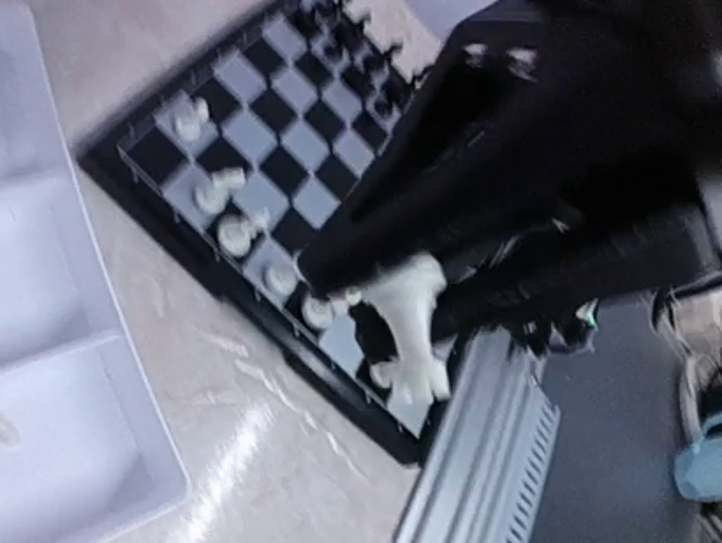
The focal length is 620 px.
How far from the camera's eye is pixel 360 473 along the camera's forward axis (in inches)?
14.78

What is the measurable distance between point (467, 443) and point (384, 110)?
0.27 metres

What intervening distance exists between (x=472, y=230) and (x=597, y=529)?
535 mm

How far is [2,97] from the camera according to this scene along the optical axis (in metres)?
0.29

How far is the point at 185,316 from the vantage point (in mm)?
332

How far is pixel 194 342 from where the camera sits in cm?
33.0

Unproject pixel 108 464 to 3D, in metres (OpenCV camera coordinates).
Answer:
(-0.121, 0.091, 0.271)

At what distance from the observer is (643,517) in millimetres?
609

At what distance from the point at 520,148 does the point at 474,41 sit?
0.05 meters

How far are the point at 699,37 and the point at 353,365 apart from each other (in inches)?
12.33

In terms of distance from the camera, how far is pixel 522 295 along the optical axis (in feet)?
0.41

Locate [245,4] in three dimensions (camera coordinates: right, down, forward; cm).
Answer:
(-8.9, -20.6, 44.5)

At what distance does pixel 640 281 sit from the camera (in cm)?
12.1

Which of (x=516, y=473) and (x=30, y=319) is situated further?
(x=516, y=473)

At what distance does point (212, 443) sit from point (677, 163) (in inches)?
10.83

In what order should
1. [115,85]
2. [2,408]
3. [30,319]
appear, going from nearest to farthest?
[2,408] → [30,319] → [115,85]

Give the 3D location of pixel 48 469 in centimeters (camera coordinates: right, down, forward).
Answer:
(-14.3, 8.9, 25.0)

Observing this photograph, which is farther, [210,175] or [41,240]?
[210,175]

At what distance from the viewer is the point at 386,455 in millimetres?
394

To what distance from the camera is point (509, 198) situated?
4.33 inches

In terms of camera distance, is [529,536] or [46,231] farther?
[529,536]

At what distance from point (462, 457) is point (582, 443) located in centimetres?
18.2

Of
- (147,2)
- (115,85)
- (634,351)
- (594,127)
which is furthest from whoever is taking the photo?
(634,351)
